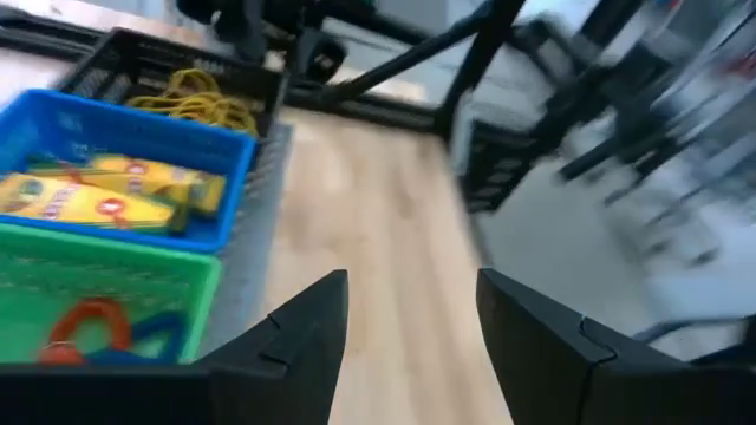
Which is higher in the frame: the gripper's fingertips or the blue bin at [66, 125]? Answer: The blue bin at [66, 125].
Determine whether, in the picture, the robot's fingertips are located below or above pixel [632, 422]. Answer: Above.
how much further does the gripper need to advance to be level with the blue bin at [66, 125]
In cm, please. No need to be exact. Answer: 18 centimetres.
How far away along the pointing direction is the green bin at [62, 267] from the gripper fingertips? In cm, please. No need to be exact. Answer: 10 centimetres.
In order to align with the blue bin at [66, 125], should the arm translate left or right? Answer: Left.
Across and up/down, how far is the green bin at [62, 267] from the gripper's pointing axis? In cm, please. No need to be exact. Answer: Left by 20 centimetres, down by 5 centimetres.
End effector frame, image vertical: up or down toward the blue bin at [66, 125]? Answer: Up.
